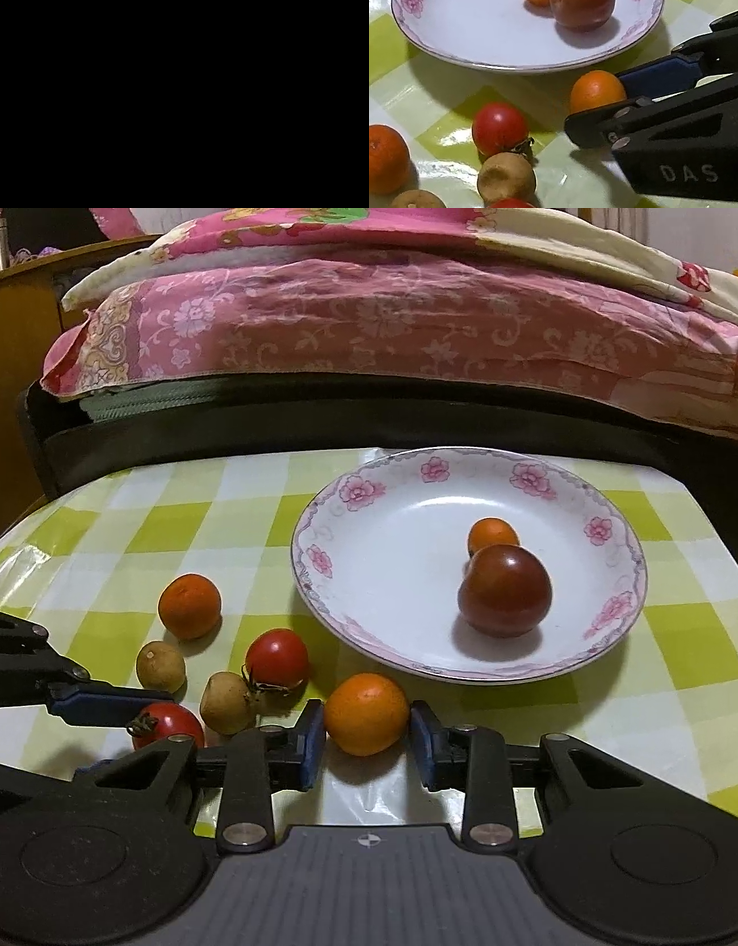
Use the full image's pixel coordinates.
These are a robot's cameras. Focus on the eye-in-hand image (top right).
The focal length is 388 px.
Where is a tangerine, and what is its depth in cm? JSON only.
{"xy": [376, 158], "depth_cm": 17.4}
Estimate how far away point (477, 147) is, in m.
0.196
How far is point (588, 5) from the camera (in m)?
0.224
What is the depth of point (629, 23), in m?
0.236
